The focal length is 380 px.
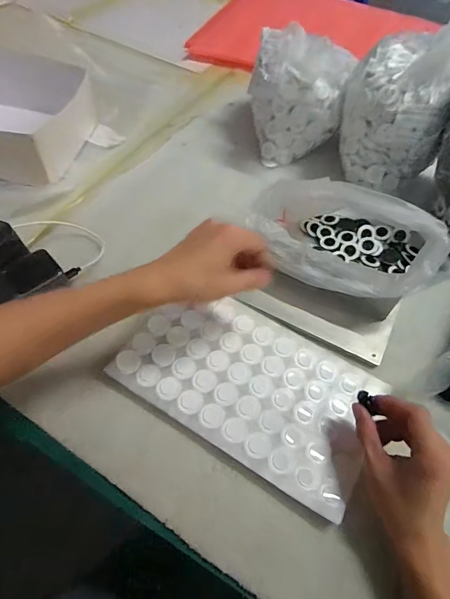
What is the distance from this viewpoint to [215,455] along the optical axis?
40.5 cm

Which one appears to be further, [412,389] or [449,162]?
[449,162]

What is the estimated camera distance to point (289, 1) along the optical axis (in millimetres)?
938

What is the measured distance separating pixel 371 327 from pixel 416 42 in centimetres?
42.8

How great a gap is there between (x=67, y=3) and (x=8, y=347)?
1.08 meters

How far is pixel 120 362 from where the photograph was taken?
0.43 m

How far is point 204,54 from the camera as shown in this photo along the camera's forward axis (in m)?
0.84

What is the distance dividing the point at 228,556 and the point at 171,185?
1.642 feet

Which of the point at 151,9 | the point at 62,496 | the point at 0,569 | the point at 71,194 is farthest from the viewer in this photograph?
the point at 151,9

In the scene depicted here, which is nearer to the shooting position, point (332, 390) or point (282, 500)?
point (282, 500)

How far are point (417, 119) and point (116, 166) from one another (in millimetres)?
456

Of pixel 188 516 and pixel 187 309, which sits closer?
pixel 188 516

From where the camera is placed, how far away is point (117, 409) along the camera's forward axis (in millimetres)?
416

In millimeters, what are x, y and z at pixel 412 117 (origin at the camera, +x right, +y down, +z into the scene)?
(254, -246, 521)

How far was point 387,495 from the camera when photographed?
0.33 meters

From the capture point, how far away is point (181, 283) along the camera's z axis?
0.35 m

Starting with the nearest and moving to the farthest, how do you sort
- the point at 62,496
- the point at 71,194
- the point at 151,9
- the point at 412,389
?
the point at 62,496, the point at 412,389, the point at 71,194, the point at 151,9

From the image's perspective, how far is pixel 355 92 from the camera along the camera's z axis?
560 millimetres

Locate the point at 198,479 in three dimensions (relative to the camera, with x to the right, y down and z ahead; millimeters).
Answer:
(-28, 188, 392)

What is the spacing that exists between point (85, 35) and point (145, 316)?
595mm

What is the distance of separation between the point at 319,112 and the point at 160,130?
28.3cm

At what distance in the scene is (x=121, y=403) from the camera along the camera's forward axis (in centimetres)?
41.8

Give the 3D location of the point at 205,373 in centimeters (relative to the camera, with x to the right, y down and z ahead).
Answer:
(-2.2, 8.5, 43.7)
